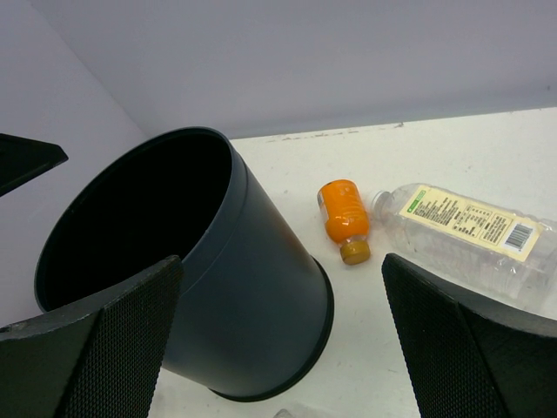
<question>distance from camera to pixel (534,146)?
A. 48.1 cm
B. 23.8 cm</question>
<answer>A</answer>
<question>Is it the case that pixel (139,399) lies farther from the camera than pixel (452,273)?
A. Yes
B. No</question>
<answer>B</answer>
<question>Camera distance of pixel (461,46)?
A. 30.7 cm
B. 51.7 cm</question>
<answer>B</answer>
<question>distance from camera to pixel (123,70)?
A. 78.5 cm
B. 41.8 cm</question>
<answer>A</answer>
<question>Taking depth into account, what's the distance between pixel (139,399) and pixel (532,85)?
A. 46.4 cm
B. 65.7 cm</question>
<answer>B</answer>
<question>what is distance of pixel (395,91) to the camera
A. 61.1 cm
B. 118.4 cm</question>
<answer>A</answer>
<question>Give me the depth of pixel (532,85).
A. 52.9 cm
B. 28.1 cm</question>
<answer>A</answer>
